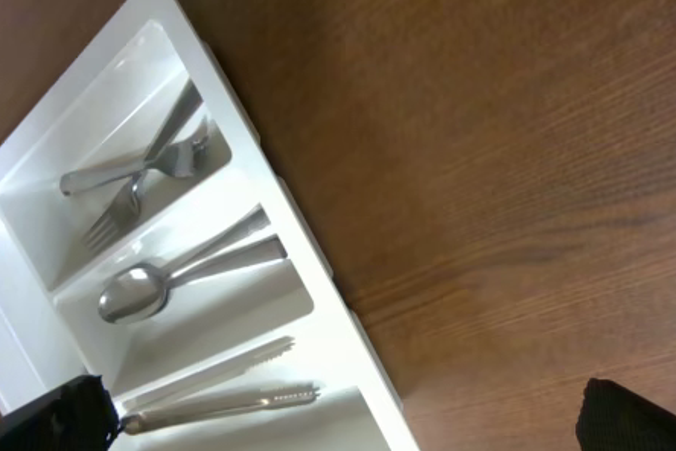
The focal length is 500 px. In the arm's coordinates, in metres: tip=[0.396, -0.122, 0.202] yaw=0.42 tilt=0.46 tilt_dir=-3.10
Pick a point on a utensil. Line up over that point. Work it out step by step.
Utensil: pixel (134, 297)
Going straight down, the gripper lands at: (500, 195)
Gap right in the picture ≈ -0.272 m
Gap up in the picture ≈ -0.106 m
Picture right, in the arm's axes = (cos(yaw), sin(yaw)) = (cos(0.42), sin(0.42)) = (0.913, 0.408)
Picture up, in the arm's axes = (-sin(yaw), cos(yaw)) = (-0.408, 0.913)
Move = gap right · picture right + gap up · picture up = -0.272 · (0.913, 0.408) + (-0.106) · (-0.408, 0.913) = (-0.205, -0.208) m
Goal = tip + move = (0.396, -0.122) + (-0.205, -0.208) = (0.191, -0.330) m
Distance to move = √((-0.205)² + (-0.208)²) = 0.292 m
Lined up before the move (within 0.02 m)? 0.292 ≥ 0.02, so no
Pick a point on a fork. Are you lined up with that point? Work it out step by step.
Fork: pixel (121, 215)
Going straight down, the gripper lands at: (500, 195)
Gap right in the picture ≈ -0.296 m
Gap up in the picture ≈ -0.044 m
Picture right, in the arm's axes = (cos(yaw), sin(yaw)) = (cos(0.42), sin(0.42)) = (0.913, 0.408)
Picture up, in the arm's axes = (-sin(yaw), cos(yaw)) = (-0.408, 0.913)
Move = gap right · picture right + gap up · picture up = -0.296 · (0.913, 0.408) + (-0.044) · (-0.408, 0.913) = (-0.252, -0.161) m
Goal = tip + move = (0.396, -0.122) + (-0.252, -0.161) = (0.144, -0.283) m
Distance to move = √((-0.252)² + (-0.161)²) = 0.299 m
Lined up (within 0.02 m)? 0.299 ≥ 0.02, so no
